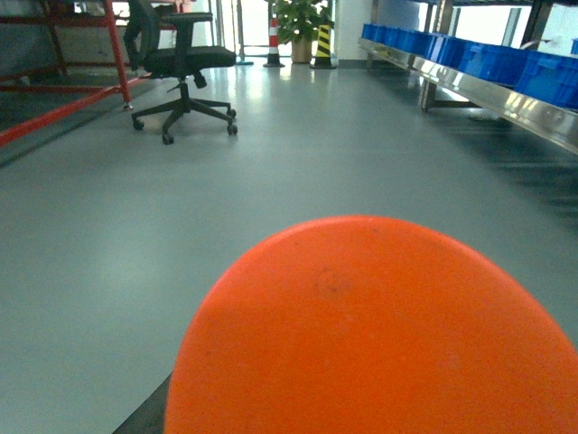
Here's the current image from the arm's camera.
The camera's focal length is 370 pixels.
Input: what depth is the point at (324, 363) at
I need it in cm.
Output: 7.2 cm.
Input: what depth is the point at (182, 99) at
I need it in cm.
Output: 214.0 cm.
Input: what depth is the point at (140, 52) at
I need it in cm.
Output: 189.7 cm.
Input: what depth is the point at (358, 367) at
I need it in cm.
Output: 7.1 cm.
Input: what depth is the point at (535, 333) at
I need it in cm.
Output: 7.5 cm.
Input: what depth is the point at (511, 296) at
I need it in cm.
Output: 8.0 cm.
